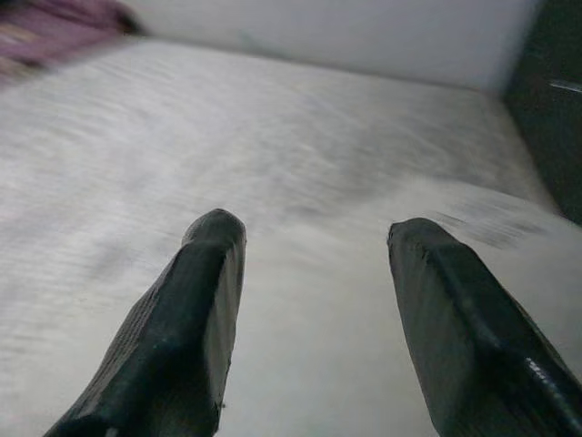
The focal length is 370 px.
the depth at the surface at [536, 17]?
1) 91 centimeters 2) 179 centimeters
1
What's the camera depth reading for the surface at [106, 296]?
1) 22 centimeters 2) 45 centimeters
2
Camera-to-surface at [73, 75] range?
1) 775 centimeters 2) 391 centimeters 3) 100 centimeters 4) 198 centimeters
3
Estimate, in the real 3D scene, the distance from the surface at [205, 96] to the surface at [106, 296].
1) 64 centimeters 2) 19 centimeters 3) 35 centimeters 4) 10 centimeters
1
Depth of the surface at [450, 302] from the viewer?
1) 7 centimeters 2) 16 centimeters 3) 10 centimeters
1
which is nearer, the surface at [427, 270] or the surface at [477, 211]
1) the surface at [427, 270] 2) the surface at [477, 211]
1
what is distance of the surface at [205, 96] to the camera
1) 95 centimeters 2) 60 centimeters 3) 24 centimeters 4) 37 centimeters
1
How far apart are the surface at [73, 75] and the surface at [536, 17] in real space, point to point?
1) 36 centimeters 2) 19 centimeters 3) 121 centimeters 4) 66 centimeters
3
